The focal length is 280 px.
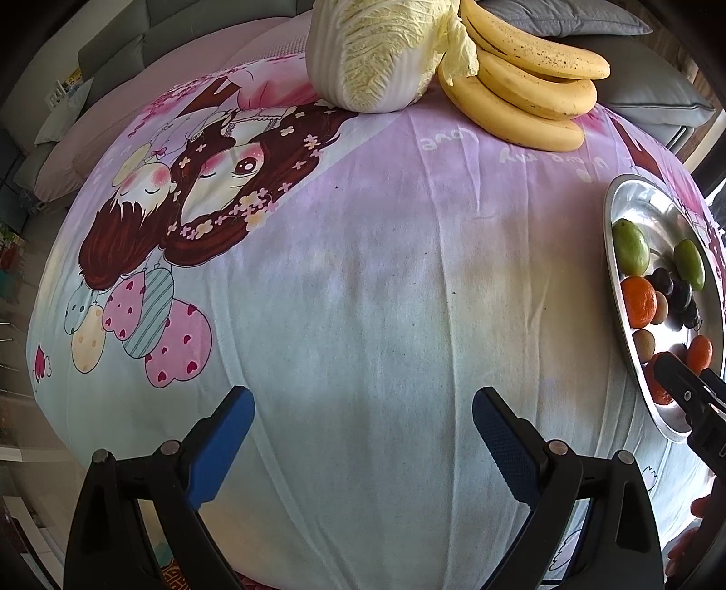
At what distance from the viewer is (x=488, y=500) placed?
11.9 centimetres

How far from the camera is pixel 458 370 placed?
144 mm

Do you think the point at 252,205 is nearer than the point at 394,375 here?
No

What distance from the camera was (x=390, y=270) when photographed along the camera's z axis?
0.535 feet

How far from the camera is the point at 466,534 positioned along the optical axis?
0.114 meters

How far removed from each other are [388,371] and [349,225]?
0.313 feet

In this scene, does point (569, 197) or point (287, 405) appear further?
point (569, 197)

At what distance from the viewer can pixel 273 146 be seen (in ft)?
0.668

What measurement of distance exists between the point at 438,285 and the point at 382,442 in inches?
3.72

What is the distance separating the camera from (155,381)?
0.508 ft

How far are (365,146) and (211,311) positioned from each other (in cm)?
16.9

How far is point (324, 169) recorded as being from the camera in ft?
0.624

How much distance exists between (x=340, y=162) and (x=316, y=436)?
0.622 ft

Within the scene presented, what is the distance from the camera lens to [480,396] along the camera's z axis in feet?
0.351

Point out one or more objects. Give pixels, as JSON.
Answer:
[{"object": "bowl", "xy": [635, 199]}, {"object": "bananas", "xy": [526, 76]}]

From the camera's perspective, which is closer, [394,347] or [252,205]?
[394,347]

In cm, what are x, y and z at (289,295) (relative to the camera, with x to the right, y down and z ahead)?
(-4.4, -1.0, 16.5)

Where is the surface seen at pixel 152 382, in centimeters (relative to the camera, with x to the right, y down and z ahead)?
(-15.2, 5.1, 15.5)
